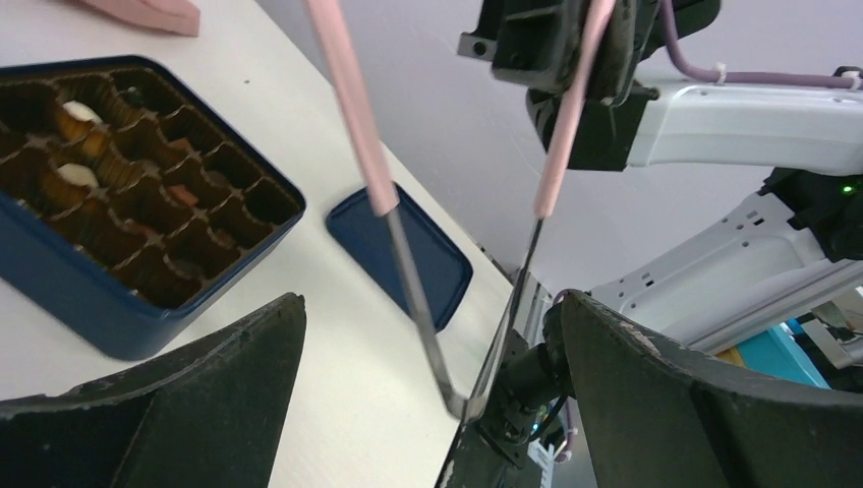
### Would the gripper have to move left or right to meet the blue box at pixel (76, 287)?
Left.

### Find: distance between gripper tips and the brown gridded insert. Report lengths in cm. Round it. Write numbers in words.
Twenty-five centimetres.

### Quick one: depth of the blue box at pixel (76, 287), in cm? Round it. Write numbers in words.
Twenty-four centimetres.

